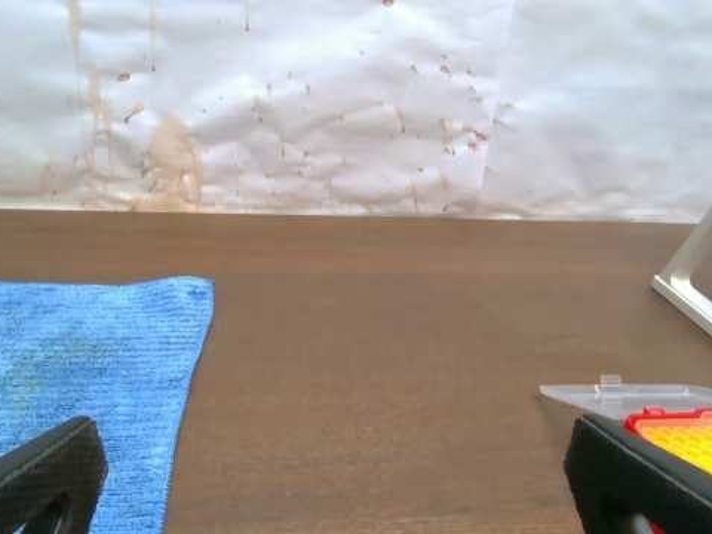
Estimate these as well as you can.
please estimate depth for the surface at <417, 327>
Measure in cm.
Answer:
43.3 cm.
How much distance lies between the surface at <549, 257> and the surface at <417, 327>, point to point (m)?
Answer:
0.236 m.
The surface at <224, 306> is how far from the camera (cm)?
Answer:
43.2 cm.
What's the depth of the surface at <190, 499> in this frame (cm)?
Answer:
26.5 cm.
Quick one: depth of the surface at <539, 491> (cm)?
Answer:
29.6 cm.
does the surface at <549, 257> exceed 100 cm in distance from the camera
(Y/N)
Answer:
N.
